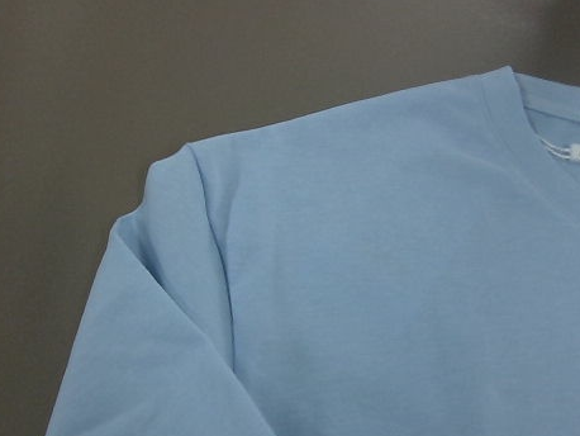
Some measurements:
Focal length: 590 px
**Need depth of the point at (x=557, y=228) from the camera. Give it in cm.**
25.6 cm.

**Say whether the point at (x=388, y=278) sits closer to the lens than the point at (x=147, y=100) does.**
Yes.

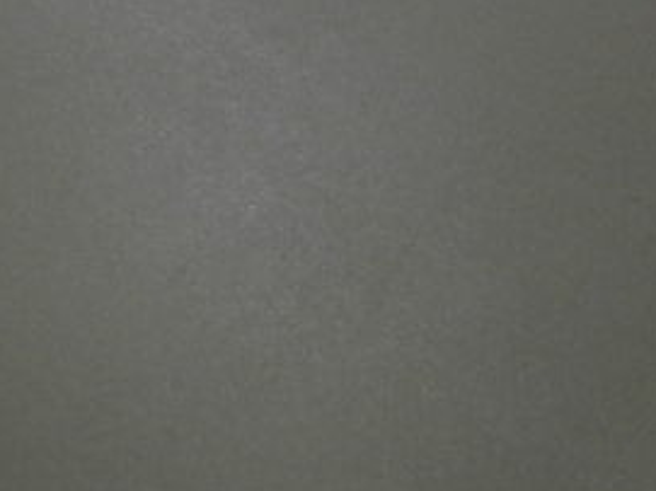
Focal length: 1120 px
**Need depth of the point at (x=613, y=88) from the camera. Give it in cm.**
28.3 cm.

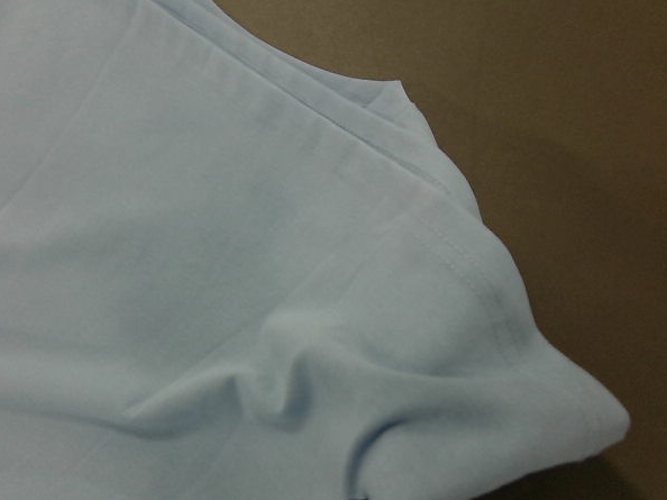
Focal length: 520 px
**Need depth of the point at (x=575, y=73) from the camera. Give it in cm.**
23.9 cm.

